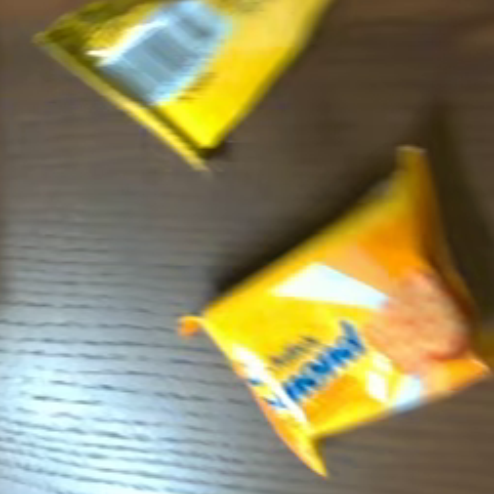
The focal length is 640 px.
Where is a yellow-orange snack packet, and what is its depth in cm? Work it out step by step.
Pixel: (346, 334)
Edges: (261, 408), (450, 260)
Size in pixels = √((450 − 261)² + (408 − 260)²) = 240 px
Actual size ≈ 6.1 cm
Distance from the camera = focal length × actual size ÷ size in pixels = 640 × 6.1 ÷ 240 = 16.3 cm
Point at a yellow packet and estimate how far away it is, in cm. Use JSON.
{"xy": [180, 49], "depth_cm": 14.1}
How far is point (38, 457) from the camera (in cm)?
22.4
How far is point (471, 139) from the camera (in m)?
0.164
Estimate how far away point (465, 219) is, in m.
0.170
